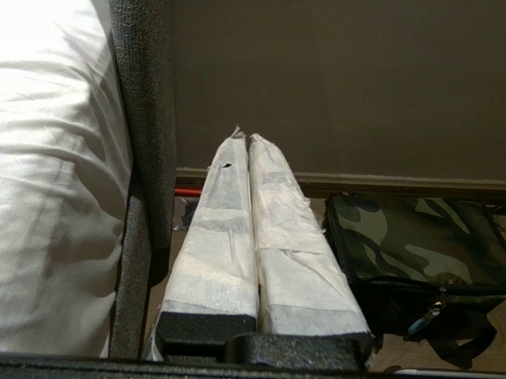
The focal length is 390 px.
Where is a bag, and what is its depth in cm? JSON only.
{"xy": [429, 265], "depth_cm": 68.0}
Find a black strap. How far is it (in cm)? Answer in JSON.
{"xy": [456, 353], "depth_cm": 72.7}
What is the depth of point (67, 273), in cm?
31.6
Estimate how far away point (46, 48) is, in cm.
37.3
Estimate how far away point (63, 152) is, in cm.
31.8
